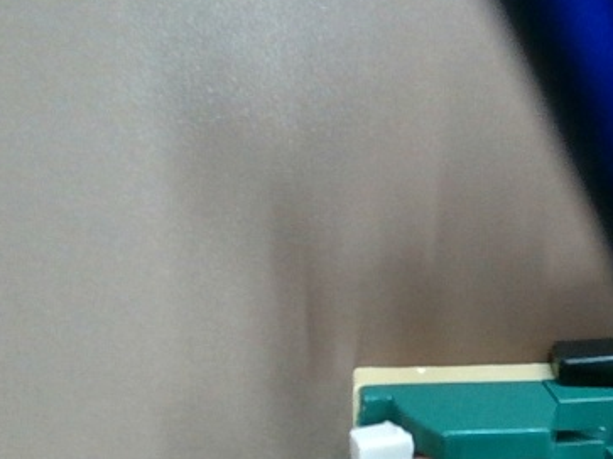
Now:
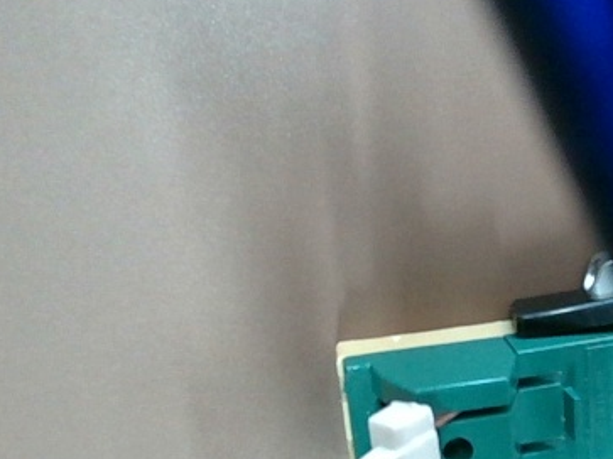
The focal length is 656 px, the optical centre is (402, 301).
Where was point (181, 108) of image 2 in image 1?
[215, 94]
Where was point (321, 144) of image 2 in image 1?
[363, 149]
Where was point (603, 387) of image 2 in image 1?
out of view
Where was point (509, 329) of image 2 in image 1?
[548, 374]
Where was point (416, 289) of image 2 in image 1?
[449, 319]
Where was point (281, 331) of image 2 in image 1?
[295, 350]
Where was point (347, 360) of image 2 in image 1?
[364, 389]
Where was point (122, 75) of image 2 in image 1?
[156, 51]
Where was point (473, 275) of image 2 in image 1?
[513, 311]
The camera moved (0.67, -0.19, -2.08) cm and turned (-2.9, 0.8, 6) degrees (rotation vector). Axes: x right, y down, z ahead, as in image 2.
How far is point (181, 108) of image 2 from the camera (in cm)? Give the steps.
Match in image 1: (215, 94)
Lens distortion: small
Without the rotation = (215, 94) rotated by (2.9, -0.8, -6) degrees = (179, 78)
Disparity in y = 78 - 108 = -30 px
Pixels from centre = 78 - 301 = -223 px
Depth = (focal length * move down - pixels from centre * move ahead) / disparity = (656 * (-0.19) - (-223) * (-2.08)) / (-30) = (-124.64 - 463.84) / (-30) = -588.48 / (-30) = 19.6 cm
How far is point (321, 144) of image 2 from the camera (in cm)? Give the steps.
Match in image 1: (363, 149)
Lens distortion: small
Without the rotation = (363, 149) rotated by (2.9, -0.8, -6) degrees = (336, 119)
Disparity in y = 119 - 144 = -25 px
Pixels from centre = 119 - 301 = -182 px
Depth = (focal length * move down - pixels from centre * move ahead) / disparity = (656 * (-0.19) - (-182) * (-2.08)) / (-25) = (-124.64 - 378.56) / (-25) = -503.2 / (-25) = 20.1 cm
